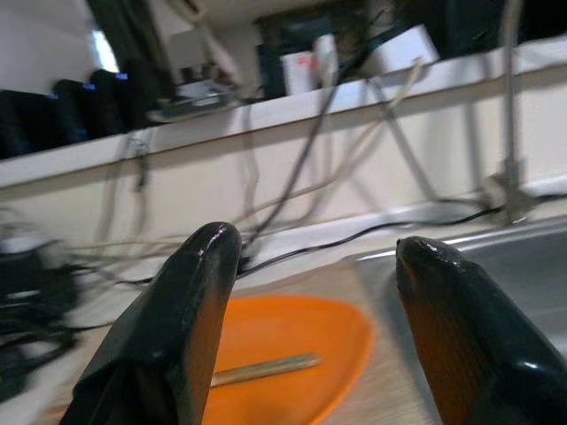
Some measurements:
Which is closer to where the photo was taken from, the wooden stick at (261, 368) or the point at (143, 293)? point at (143, 293)
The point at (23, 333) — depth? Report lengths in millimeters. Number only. 471
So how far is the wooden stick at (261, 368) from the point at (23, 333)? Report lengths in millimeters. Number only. 363
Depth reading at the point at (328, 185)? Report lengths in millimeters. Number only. 565
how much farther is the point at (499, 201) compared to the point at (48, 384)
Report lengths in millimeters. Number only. 157
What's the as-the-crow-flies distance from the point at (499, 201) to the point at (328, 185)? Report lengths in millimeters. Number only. 260
